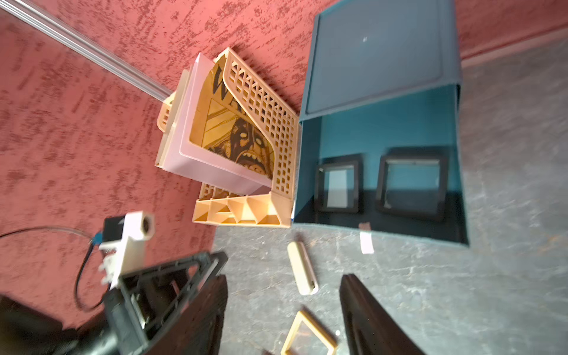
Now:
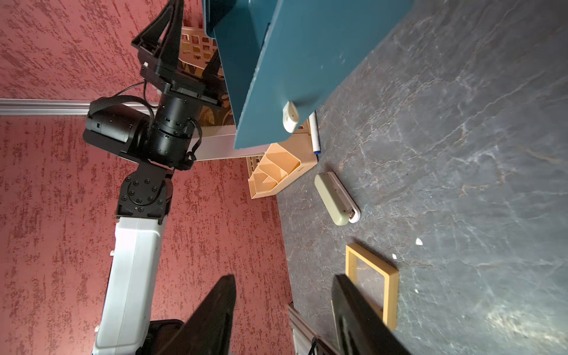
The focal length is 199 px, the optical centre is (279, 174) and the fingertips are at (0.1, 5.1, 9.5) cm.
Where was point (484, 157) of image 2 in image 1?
[417, 292]
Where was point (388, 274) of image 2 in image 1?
[332, 347]
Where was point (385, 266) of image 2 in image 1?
[329, 339]
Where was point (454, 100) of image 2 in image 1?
[411, 251]
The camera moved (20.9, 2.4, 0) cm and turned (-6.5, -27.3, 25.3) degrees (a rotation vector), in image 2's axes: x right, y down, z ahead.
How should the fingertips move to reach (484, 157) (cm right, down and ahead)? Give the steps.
Same point in image 1: (417, 292)
Lens distortion: small
With the camera's turn undone = (417, 292) rotated by (6.5, 27.3, -25.3) degrees = (714, 195)
Parallax in x = 714 − 484 = 230 px
Pixels from centre = 714 − 279 = 435 px
Depth = (focal length × move right − pixels from centre × move ahead) / parallax = (199 × 20.9 − 435 × 0) / 230 = (4159.1 − 0) / 230 = 4159.1 / 230 = 18.1 cm
Right of the camera ≈ 18.7 cm
Down from the camera ≈ -1.4 cm
From the fingertips = (right, down, depth) − fingertips = (18.7, -1.4, 18.1) − (0.1, 5.1, 9.5) = (18.6, -6.5, 8.6) cm
If I closed now, would that point be between the fingertips? no
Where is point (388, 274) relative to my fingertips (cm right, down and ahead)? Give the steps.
Same point in image 1: (332, 347)
Lens distortion: small
With the camera's turn undone = (332, 347) rotated by (6.5, 27.3, -25.3) degrees = (542, 297)
Parallax in x = 542 − 388 = 154 px
Pixels from centre = 542 − 279 = 263 px
Depth = (focal length × move right − pixels from centre × move ahead) / parallax = (199 × 20.9 − 263 × 0) / 154 = (4159.1 − 0) / 154 = 4159.1 / 154 = 27.0 cm
Right of the camera ≈ 14.8 cm
Down from the camera ≈ 12.8 cm
From the fingertips = (right, down, depth) − fingertips = (14.8, 12.8, 27.0) − (0.1, 5.1, 9.5) = (14.7, 7.7, 17.5) cm
If I closed now, would that point be between the fingertips? no
